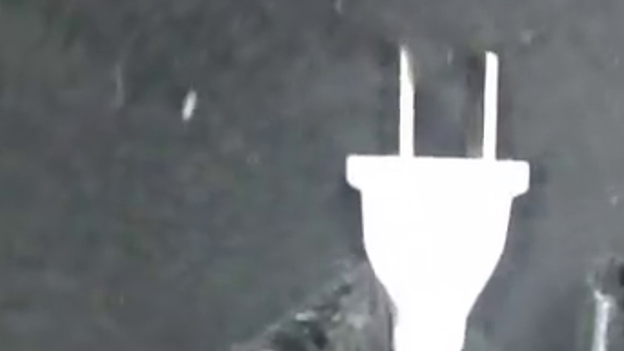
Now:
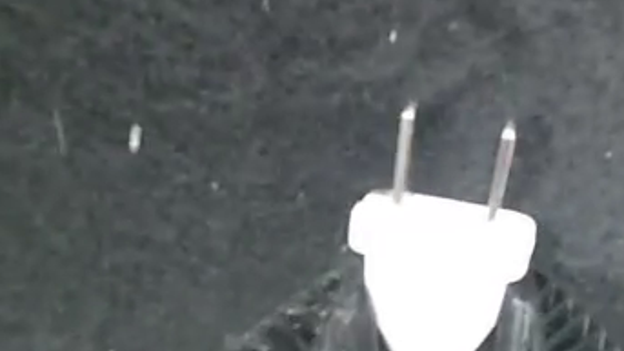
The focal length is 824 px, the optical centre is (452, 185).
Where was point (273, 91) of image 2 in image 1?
[329, 82]
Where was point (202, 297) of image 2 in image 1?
[220, 263]
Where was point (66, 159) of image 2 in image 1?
[118, 110]
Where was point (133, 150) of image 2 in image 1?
[186, 113]
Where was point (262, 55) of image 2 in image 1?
[326, 47]
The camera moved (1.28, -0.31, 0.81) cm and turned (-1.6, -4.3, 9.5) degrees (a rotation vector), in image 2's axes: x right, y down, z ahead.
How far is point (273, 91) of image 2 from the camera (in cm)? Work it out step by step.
Match in image 1: (329, 82)
Lens distortion: small
With the camera's turn undone = (329, 82) rotated by (1.6, 4.3, -9.5) degrees = (374, 76)
Disparity in x = 374 − 273 = 101 px
Pixels from centre = 374 − 452 = -78 px
Depth = (focal length × move right − pixels from centre × move ahead) / disparity = (824 × 1.28 − (-78) × 0.81) / 101 = (1054.72 − (-63.18)) / 101 = 1117.9 / 101 = 11.1 cm
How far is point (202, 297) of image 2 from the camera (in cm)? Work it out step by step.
Match in image 1: (220, 263)
Lens distortion: small
With the camera's turn undone = (220, 263) rotated by (1.6, 4.3, -9.5) degrees = (299, 270)
Disparity in x = 299 − 202 = 97 px
Pixels from centre = 299 − 452 = -153 px
Depth = (focal length × move right − pixels from centre × move ahead) / disparity = (824 × 1.28 − (-153) × 0.81) / 97 = (1054.72 − (-123.93)) / 97 = 1178.65 / 97 = 12.2 cm
